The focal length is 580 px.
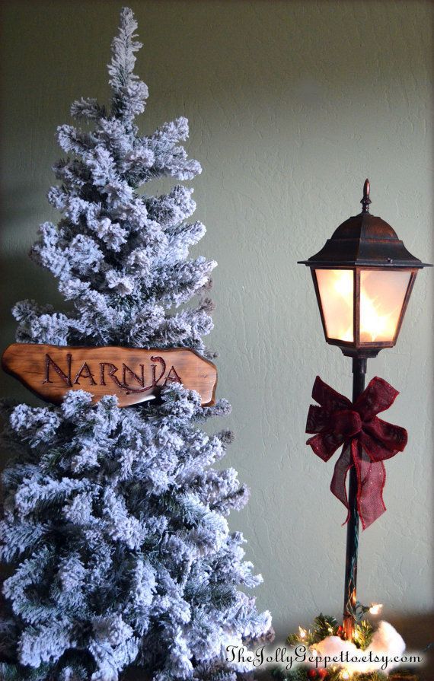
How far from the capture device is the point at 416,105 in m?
1.50

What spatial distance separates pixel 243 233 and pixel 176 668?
3.25ft

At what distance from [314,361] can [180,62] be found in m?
0.83

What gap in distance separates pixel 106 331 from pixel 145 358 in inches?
4.1

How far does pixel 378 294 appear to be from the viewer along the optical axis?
1.11m

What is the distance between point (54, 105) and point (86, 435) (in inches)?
34.1

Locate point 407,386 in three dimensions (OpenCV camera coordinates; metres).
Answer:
(0.50, 0.12, 1.53)

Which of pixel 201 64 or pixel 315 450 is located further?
pixel 201 64

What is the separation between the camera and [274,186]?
150 centimetres

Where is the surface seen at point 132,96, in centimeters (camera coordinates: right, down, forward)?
(-17, -49, 116)

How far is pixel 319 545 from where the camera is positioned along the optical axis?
1550mm

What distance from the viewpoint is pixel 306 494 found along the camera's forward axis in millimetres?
1543

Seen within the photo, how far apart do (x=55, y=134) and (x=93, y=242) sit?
1.58ft

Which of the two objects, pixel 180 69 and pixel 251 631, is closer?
pixel 251 631

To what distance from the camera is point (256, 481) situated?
153cm

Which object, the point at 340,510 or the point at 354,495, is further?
the point at 340,510

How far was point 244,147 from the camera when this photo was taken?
149cm

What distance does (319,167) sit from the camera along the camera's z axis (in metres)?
1.50

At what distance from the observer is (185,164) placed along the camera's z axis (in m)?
1.19

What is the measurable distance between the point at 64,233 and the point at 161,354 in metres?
0.31

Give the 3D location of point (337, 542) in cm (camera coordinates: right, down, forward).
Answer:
(32, 54, 155)
